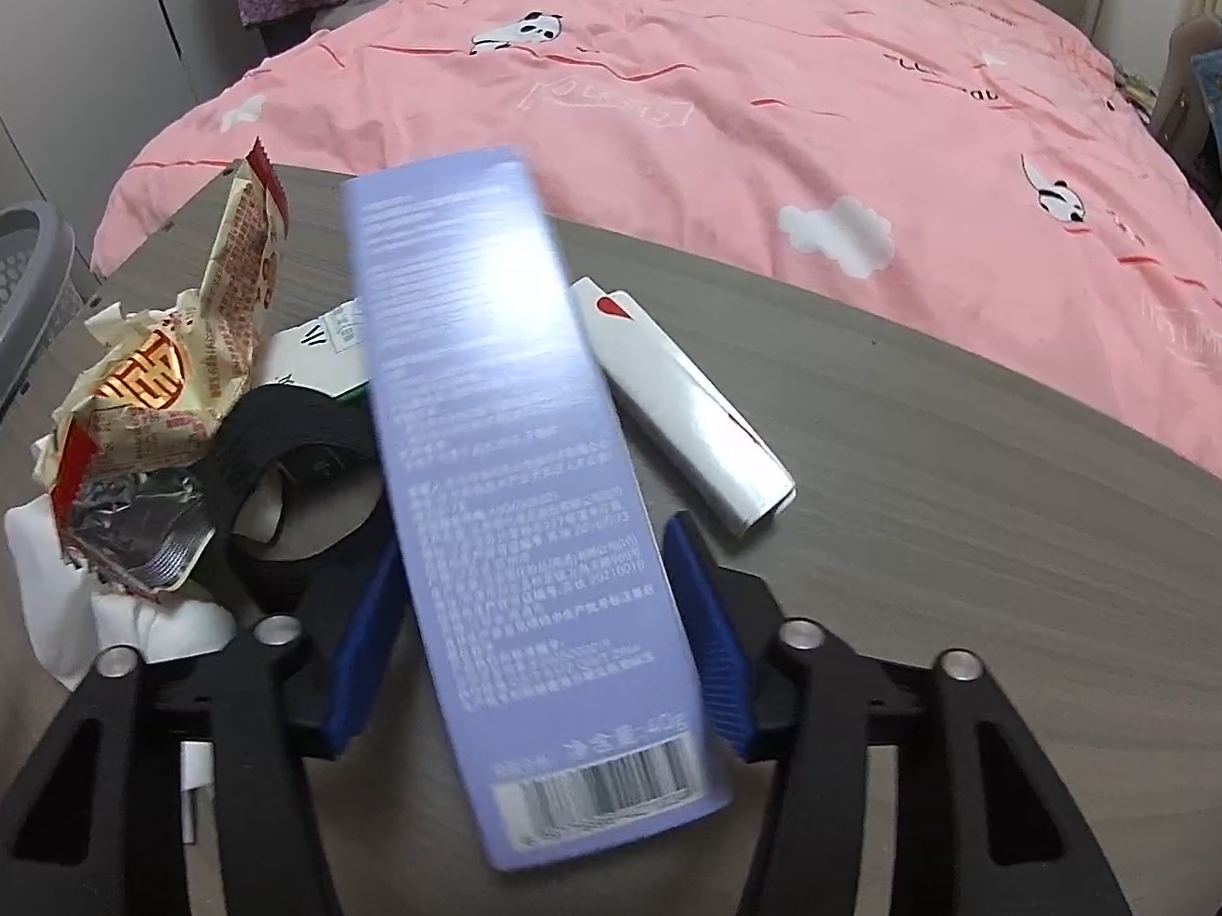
A grasp on the long purple box requires a jaw opening of about 4 cm.
In terms of distance to the camera, between the white tube pack and the long purple box the larger belongs to the white tube pack.
